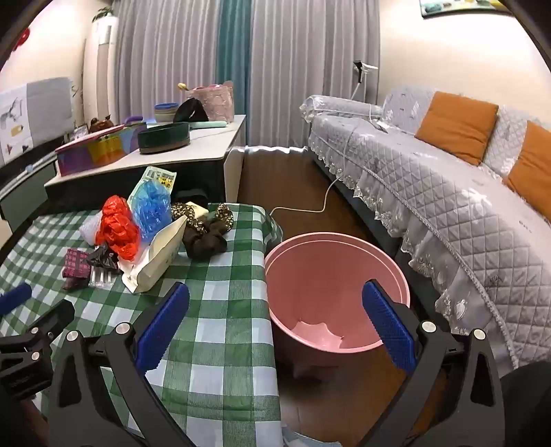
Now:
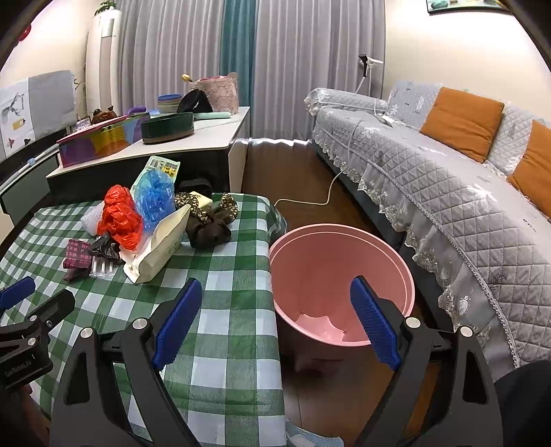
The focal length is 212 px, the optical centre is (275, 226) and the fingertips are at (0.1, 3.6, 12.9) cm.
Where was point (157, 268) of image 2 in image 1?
[154, 279]
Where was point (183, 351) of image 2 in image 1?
[181, 359]
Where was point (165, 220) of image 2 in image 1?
[162, 232]
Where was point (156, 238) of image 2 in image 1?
[153, 249]
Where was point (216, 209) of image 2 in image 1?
[212, 219]
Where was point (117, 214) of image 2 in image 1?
[115, 225]
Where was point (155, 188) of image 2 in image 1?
[152, 199]
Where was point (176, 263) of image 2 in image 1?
[173, 273]
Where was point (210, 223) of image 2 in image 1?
[207, 233]
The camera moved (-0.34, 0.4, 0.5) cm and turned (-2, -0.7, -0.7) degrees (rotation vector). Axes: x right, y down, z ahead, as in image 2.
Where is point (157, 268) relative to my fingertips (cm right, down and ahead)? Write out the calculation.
Same point in image 1: (154, 279)
Lens distortion: too large to triangulate
Depth by eye: about 22.4 cm
Right of the camera: about -14.3 cm
Down from the camera: about 5.2 cm
Offset = (right, down, depth) - fingertips = (-14.3, 5.2, 22.4) - (0.1, 3.6, 12.9) = (-14.4, 1.6, 9.5) cm
Would closing now pinch that exact spot? no
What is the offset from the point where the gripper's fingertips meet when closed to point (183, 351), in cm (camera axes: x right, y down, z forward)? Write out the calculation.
Same point in image 1: (181, 359)
Lens distortion: too large to triangulate
Depth by eye: about 16.7 cm
Right of the camera: about -9.0 cm
Down from the camera: about 12.3 cm
Offset = (right, down, depth) - fingertips = (-9.0, 12.3, 16.7) - (0.1, 3.6, 12.9) = (-9.1, 8.7, 3.8) cm
Would closing now pinch that exact spot? no
